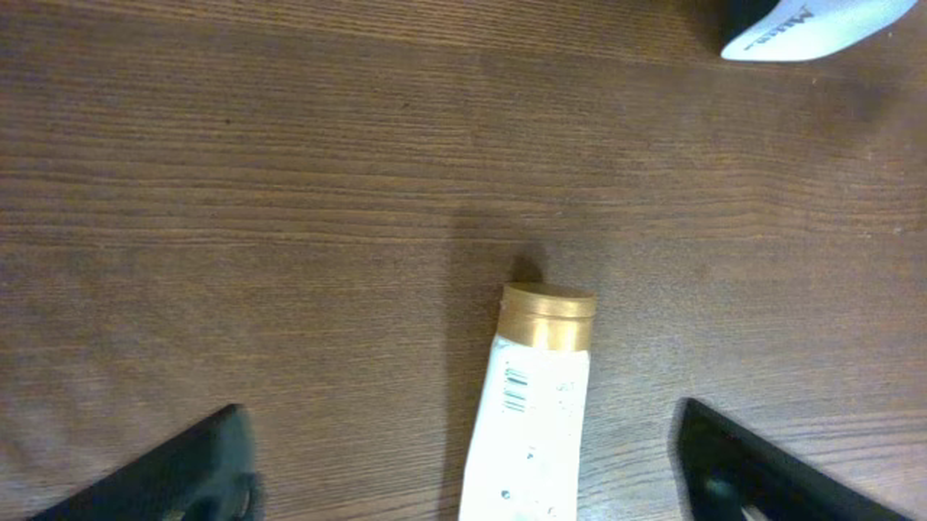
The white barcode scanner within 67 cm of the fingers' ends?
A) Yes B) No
A) Yes
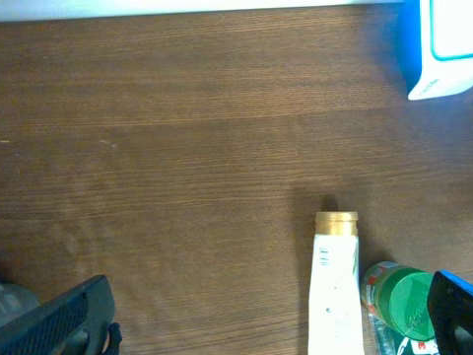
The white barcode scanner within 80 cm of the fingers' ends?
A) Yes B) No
A) Yes
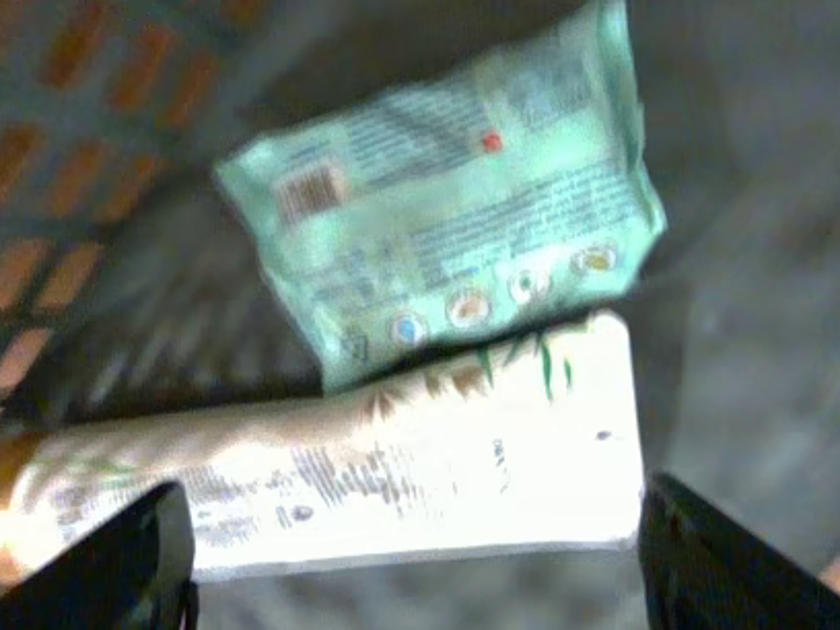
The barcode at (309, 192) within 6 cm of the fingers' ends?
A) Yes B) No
B) No
